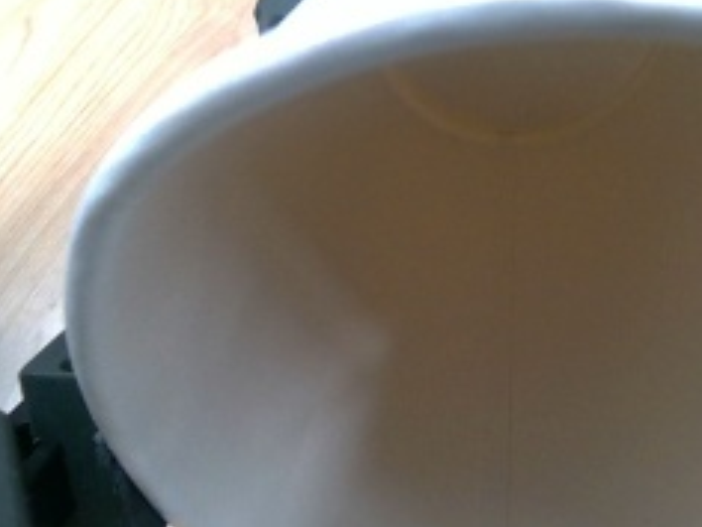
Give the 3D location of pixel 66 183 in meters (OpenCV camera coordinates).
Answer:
(-0.121, -0.035, 0.291)

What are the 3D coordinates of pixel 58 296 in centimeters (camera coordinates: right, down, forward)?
(-10.9, 1.2, 25.2)

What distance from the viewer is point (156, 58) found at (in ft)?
1.21

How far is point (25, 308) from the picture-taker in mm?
245

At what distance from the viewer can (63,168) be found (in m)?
0.29

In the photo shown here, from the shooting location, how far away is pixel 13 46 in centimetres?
34.5

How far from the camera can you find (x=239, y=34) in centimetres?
41.0

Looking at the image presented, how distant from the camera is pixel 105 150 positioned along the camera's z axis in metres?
0.31

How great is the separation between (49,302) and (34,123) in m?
0.10

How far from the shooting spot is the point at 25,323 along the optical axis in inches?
9.50

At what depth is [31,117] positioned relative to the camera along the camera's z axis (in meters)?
0.31

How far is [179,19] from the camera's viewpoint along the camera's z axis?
403 millimetres

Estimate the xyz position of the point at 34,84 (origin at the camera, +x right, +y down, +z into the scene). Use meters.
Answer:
(-0.153, -0.087, 0.329)
